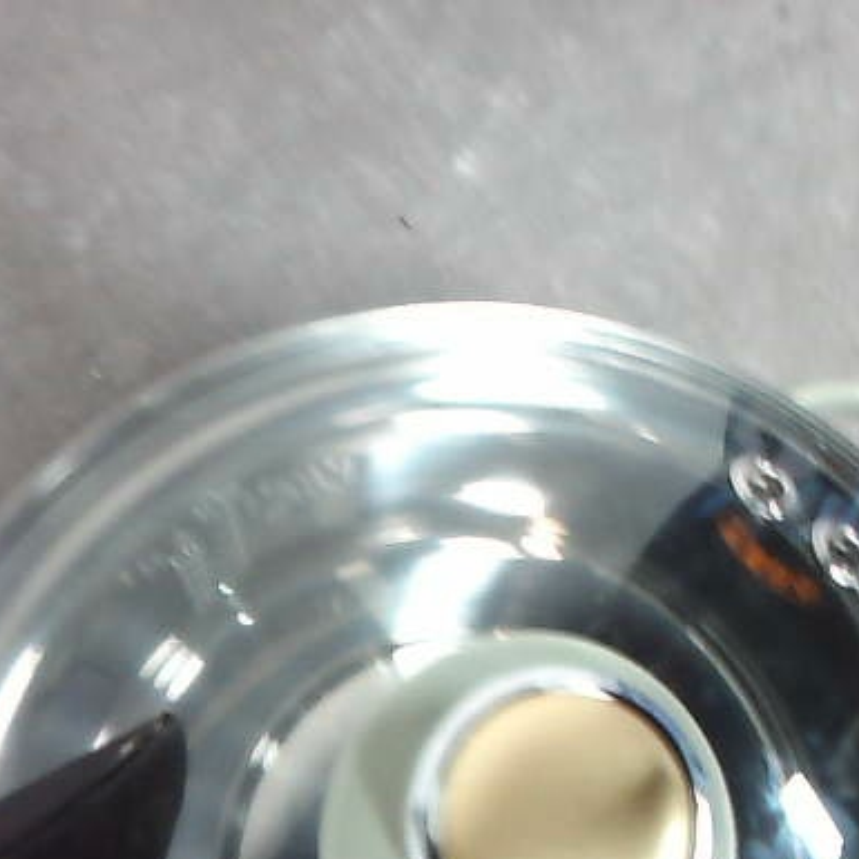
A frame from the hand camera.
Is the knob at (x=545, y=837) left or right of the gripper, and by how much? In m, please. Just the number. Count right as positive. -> 0.003
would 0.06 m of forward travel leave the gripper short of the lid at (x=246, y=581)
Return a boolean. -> True
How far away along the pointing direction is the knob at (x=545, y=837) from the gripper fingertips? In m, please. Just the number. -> 0.010
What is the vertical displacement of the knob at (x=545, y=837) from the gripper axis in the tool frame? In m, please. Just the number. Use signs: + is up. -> -0.023
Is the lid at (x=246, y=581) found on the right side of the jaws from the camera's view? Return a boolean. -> False
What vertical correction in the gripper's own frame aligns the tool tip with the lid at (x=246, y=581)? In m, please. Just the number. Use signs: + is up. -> -0.027
